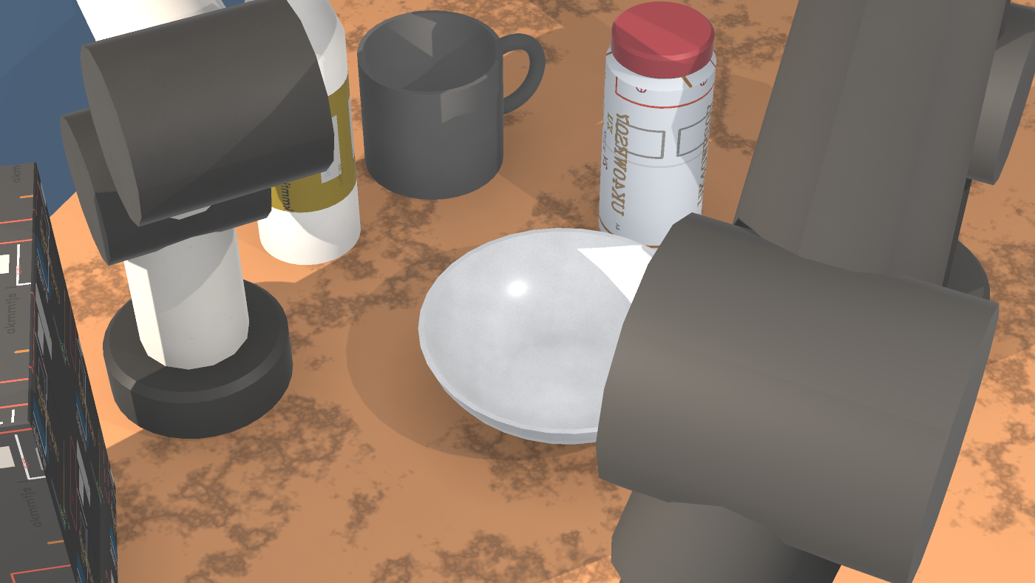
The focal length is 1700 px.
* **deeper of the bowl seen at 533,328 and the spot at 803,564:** The bowl seen at 533,328
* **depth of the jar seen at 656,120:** 91.7 centimeters
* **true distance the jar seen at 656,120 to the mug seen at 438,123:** 14.3 centimeters
